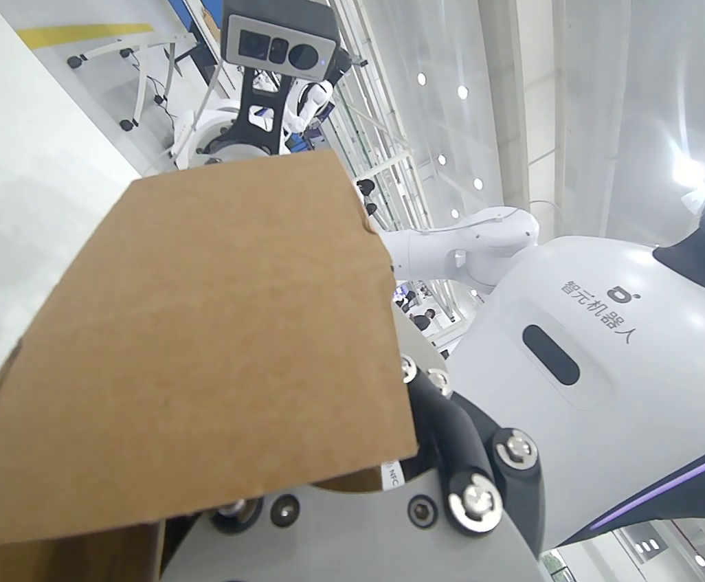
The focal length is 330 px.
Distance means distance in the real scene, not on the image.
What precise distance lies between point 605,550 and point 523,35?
6.373 m

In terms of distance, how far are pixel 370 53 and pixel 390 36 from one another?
0.409m

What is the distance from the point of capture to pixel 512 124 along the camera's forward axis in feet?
15.436

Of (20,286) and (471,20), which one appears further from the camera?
(471,20)

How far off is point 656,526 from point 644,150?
14.953ft

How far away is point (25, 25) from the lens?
54.65 inches

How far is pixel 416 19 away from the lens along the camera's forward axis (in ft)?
15.881

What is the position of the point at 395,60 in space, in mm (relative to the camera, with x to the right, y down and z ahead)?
(719, -3889, 5298)

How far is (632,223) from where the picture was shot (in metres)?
4.156

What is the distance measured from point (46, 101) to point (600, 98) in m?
5.237

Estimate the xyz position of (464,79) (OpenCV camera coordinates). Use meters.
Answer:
(1.704, -3.237, 4.816)

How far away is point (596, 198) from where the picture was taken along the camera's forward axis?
14.670 ft

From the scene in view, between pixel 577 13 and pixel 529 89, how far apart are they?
0.948 metres

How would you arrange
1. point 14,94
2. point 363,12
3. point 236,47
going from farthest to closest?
point 363,12, point 14,94, point 236,47

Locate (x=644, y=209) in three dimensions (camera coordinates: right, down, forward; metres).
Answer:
(3.674, -1.016, 3.915)

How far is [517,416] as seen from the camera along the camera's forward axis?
315 mm

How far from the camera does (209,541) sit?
0.056 meters

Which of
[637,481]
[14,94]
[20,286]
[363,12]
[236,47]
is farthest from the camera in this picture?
[363,12]

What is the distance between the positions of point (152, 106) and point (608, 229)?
565.9 cm

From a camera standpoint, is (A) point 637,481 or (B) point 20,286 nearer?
(A) point 637,481

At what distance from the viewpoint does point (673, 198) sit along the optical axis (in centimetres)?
351.5

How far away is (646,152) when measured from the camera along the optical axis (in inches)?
140.48

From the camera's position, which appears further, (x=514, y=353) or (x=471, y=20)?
(x=471, y=20)
